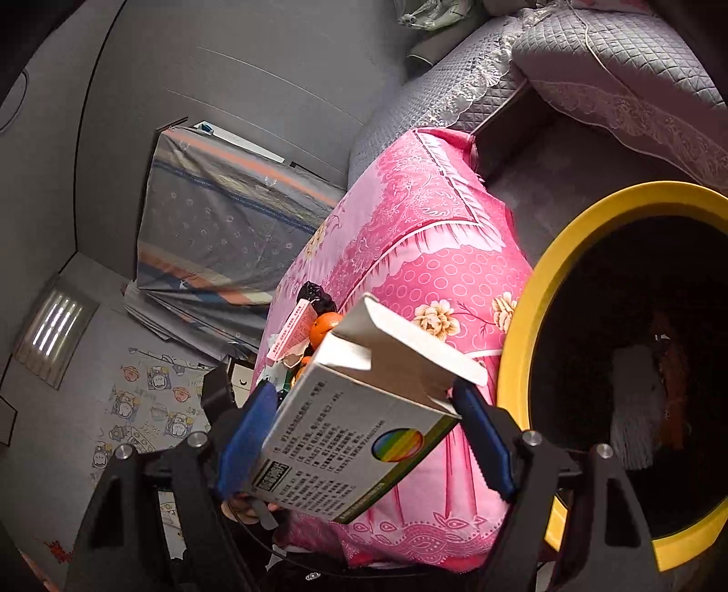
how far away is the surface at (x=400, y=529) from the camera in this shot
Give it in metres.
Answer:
0.181
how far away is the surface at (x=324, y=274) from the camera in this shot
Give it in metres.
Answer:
0.582
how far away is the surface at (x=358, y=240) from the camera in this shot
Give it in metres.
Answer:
0.471
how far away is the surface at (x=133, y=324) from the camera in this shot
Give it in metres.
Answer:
2.285
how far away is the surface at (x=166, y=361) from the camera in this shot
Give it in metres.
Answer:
2.332
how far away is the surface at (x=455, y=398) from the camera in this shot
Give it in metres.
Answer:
0.099
